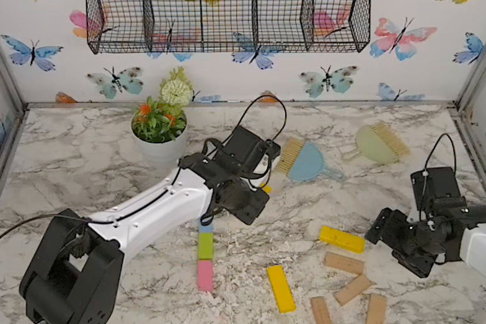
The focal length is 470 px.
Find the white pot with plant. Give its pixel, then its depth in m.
(159, 123), 0.972 m
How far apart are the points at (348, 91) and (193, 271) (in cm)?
64.4
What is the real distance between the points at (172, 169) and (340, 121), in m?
0.45
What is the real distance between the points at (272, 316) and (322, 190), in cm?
31.6
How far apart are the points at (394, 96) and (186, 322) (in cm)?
81.7
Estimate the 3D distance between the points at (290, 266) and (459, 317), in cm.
32.7
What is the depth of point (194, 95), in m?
1.26
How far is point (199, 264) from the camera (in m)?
0.94
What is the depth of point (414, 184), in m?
0.75
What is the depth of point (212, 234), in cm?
98.7
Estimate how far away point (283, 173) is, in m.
1.09
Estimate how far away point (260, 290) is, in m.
0.92
